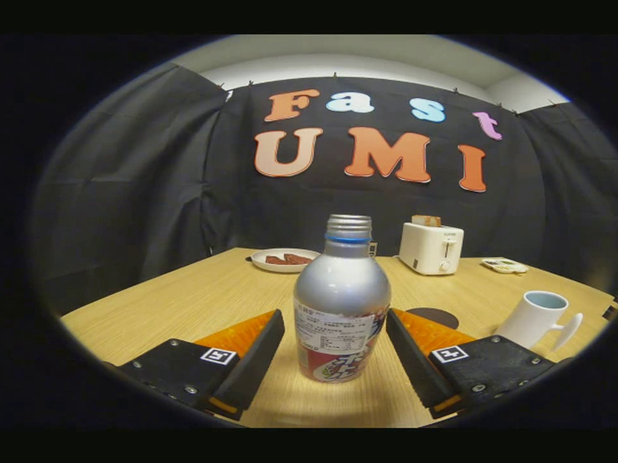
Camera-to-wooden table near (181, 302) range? 324 mm
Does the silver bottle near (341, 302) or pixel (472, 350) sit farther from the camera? The silver bottle near (341, 302)
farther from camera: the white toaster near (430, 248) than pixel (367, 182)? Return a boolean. False
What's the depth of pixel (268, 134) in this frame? 899 mm
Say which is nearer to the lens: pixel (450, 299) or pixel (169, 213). Pixel (450, 299)
